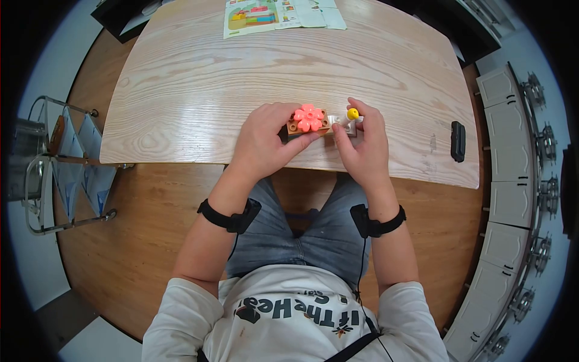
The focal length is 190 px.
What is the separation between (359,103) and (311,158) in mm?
124

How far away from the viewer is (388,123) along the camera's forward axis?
12.73 inches

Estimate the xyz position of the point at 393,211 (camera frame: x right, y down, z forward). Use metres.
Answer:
(0.173, 0.035, 0.284)

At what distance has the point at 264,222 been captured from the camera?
481 mm

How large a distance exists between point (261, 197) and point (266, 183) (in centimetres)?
4.9

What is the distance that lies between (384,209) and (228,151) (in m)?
0.286

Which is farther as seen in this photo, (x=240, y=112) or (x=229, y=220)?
(x=240, y=112)

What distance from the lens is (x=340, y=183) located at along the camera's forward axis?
0.584m

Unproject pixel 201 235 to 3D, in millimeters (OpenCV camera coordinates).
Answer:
(-142, 69, 262)

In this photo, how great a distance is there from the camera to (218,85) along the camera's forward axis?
0.982 feet

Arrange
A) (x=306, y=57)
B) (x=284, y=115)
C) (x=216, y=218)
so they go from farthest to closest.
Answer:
(x=306, y=57) > (x=216, y=218) > (x=284, y=115)

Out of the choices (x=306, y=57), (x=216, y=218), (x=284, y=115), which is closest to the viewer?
(x=284, y=115)

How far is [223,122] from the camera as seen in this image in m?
0.305

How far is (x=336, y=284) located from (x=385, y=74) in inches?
18.63

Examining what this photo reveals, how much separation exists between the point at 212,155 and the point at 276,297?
0.270m

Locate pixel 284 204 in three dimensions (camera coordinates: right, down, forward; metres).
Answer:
(-0.048, 0.078, 1.125)

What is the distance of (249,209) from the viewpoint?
1.079 feet

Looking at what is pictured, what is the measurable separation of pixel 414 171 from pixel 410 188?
3.165 feet

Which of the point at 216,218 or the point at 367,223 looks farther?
the point at 367,223

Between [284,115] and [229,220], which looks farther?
[229,220]

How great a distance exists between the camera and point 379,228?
30.2 centimetres

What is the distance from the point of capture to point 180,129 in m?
0.300

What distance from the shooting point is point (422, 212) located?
1.094 meters
